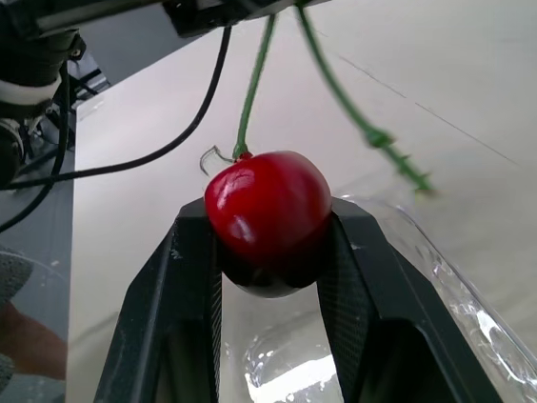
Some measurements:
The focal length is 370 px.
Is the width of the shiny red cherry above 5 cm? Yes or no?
No
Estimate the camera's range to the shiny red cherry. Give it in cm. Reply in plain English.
The shiny red cherry sits about 7.2 cm away.
